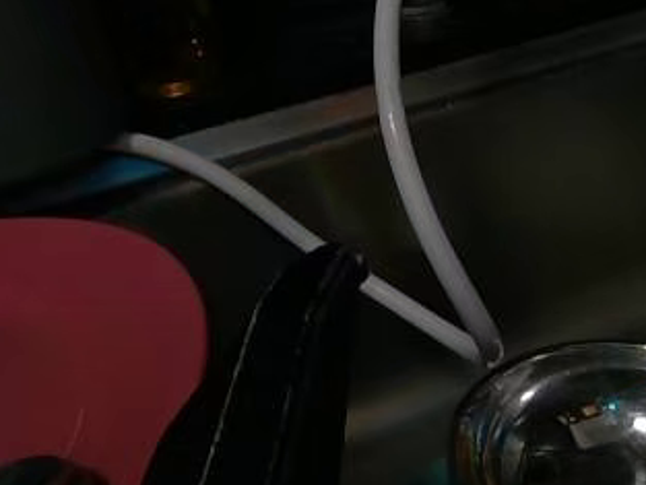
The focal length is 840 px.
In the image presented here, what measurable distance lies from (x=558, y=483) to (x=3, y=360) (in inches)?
9.90

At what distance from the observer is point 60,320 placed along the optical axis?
0.261 meters

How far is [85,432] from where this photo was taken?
22.1cm

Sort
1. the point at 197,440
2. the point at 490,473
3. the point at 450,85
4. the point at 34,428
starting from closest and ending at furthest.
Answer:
the point at 197,440
the point at 34,428
the point at 490,473
the point at 450,85

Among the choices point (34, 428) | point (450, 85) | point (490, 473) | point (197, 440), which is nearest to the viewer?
point (197, 440)

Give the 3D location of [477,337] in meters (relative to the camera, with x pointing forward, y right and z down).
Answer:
(0.349, 0.064, 0.039)

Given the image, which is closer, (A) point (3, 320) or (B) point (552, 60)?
(A) point (3, 320)

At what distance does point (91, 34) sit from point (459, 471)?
25.6cm

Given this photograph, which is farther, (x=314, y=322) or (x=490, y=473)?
(x=490, y=473)

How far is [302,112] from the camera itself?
0.446m

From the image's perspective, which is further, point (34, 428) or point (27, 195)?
point (27, 195)

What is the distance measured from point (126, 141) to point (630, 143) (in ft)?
0.925

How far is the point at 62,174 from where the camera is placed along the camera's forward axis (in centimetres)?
41.7

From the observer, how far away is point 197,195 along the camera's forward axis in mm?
433

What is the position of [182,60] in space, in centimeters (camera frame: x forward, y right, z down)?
(44.0, -7.0, -9.3)

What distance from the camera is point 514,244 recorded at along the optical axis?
0.480m

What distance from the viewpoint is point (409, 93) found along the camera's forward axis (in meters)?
0.453

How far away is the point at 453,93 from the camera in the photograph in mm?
454

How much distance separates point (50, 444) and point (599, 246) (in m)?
0.358

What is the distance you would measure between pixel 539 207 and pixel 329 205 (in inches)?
4.90

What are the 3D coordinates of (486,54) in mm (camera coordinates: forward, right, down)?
(465, 92, -107)

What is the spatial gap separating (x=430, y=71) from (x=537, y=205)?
0.099 meters

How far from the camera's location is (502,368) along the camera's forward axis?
1.374 feet
